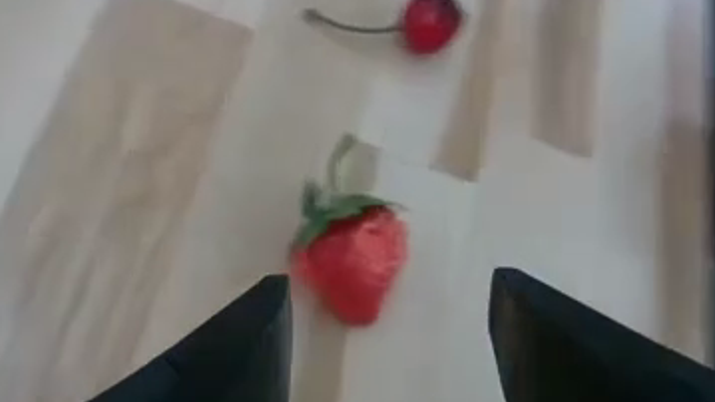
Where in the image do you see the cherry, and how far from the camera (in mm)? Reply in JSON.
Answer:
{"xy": [427, 20], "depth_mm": 217}

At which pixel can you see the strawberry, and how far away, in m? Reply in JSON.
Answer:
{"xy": [353, 255], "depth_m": 0.169}

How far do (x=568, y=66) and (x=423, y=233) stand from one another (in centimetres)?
9.8

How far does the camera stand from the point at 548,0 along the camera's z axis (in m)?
0.262

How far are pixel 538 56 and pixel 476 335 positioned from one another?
112 millimetres

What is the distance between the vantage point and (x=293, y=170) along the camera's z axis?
20.2cm

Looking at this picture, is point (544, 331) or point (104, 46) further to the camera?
point (104, 46)

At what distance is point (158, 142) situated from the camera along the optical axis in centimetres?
19.1

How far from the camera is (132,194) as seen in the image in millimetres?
183

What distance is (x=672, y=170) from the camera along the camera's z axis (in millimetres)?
254

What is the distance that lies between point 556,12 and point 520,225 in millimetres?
95

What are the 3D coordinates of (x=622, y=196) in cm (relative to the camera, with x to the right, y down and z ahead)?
(9.7, -0.2, 24.2)

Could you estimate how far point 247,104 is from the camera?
0.204 metres

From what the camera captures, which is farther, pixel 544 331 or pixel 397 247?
pixel 397 247

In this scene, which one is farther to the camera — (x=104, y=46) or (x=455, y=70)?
(x=455, y=70)

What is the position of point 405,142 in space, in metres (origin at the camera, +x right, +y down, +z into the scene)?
(0.016, -0.020, 0.219)

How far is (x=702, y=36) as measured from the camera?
28.4cm

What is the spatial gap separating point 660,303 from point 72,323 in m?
0.193

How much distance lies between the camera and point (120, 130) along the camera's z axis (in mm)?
188
